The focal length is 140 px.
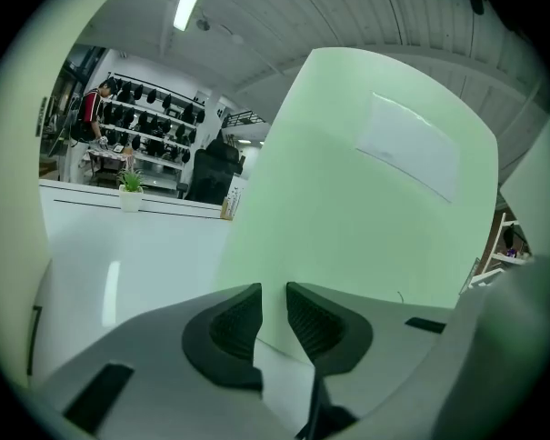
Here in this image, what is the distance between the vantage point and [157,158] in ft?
6.610

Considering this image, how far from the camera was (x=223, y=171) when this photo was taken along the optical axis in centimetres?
132.1

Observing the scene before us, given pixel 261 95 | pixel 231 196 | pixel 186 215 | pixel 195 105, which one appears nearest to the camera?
pixel 186 215

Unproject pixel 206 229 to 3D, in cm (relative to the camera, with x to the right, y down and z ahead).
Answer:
(-16.3, 2.3, 30.9)

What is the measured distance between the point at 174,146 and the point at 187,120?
1.859ft

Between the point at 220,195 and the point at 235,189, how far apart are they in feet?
3.591

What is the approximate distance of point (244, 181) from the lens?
425mm

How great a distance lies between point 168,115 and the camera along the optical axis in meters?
1.712

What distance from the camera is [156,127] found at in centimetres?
167.6

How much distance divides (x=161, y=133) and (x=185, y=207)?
2737 millimetres

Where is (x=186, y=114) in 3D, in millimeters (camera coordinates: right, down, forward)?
(-1623, -1955, 1877)

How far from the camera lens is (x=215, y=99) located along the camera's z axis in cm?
243.2

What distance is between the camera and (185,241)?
0.768ft

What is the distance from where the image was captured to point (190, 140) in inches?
84.62

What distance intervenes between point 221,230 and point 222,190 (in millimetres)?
1185

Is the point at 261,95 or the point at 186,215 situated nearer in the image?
the point at 186,215

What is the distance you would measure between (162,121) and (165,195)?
4.548 feet

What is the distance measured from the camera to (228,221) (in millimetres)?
407

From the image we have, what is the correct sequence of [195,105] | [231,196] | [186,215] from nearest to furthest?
[186,215] → [231,196] → [195,105]

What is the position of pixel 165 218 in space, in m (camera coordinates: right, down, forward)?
(-0.251, -0.002, 0.266)

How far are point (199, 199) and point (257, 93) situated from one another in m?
3.206

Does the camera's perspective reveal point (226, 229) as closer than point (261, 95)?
Yes

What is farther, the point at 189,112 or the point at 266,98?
the point at 266,98
